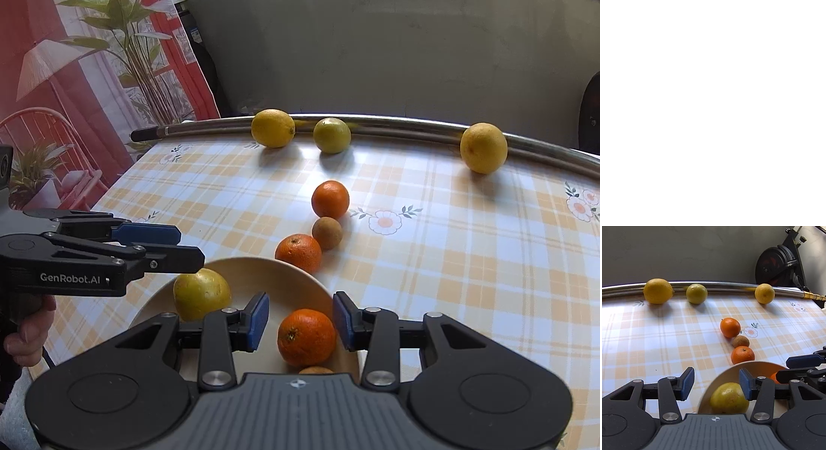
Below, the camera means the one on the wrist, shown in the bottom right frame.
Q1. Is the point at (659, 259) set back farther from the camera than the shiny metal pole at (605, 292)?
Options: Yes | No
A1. Yes

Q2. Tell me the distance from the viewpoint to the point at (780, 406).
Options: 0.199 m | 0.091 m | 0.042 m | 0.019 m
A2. 0.199 m

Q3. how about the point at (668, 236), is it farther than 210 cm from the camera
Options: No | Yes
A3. No

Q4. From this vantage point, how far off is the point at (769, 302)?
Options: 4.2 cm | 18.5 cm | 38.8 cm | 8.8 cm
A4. 38.8 cm

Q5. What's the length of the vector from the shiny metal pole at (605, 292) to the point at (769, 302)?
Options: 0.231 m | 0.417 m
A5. 0.417 m

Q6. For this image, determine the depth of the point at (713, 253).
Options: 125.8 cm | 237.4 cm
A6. 125.8 cm

